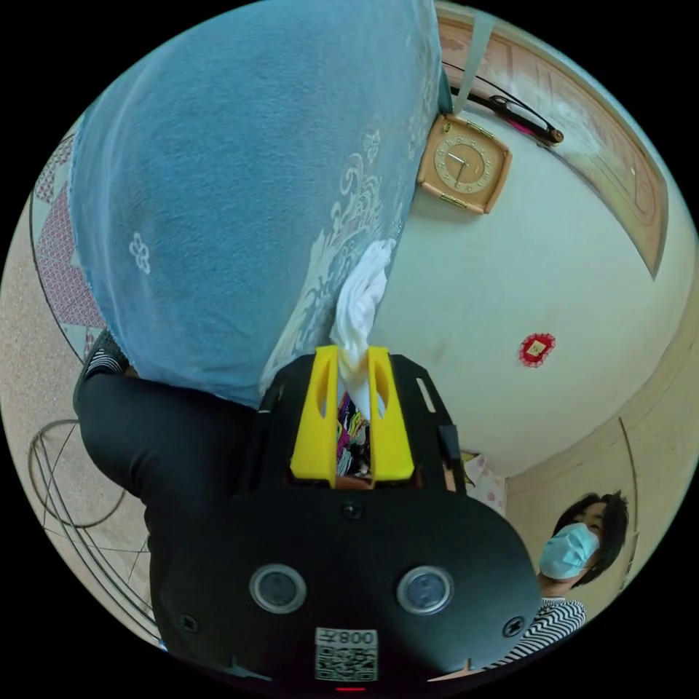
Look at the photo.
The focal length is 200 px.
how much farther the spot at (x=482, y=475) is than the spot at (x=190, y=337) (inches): 104.3
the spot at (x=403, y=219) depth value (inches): 45.2
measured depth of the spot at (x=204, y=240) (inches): 4.0
